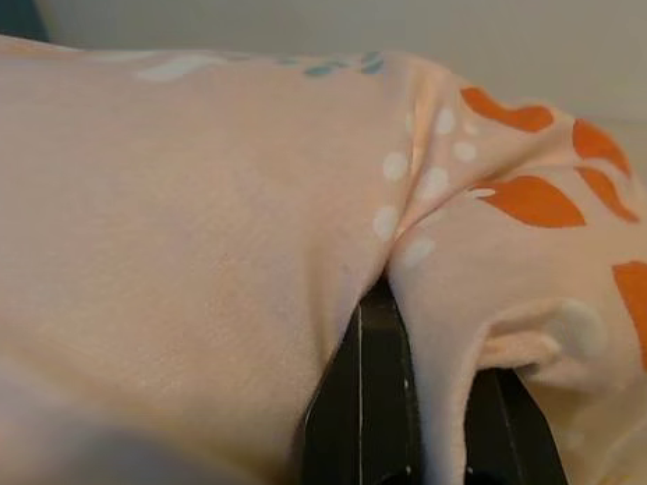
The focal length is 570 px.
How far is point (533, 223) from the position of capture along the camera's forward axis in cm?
9.8

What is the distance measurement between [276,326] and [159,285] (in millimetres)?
19

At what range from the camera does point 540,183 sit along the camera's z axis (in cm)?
11.5

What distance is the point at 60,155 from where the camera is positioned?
0.327ft

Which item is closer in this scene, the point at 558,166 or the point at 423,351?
the point at 423,351

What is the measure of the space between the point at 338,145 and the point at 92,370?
0.195 ft

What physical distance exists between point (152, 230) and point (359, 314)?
0.119 feet

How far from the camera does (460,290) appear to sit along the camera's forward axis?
0.083 meters

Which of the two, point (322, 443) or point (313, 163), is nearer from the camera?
point (322, 443)

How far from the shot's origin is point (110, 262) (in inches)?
3.51

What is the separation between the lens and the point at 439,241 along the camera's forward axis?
0.096 metres

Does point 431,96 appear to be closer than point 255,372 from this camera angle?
No

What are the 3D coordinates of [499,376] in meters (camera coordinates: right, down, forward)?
(0.024, 0.018, 0.075)

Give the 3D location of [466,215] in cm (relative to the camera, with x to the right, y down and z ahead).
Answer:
(2.7, -0.5, 10.2)

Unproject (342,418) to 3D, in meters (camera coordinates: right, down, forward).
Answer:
(0.002, 0.022, 0.071)

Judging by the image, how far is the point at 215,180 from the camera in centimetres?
9.9

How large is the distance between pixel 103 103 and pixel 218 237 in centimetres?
3.8

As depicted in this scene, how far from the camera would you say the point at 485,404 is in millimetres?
70

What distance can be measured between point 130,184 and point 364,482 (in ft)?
0.203

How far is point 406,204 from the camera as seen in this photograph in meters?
0.108

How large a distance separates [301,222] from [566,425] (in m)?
0.057
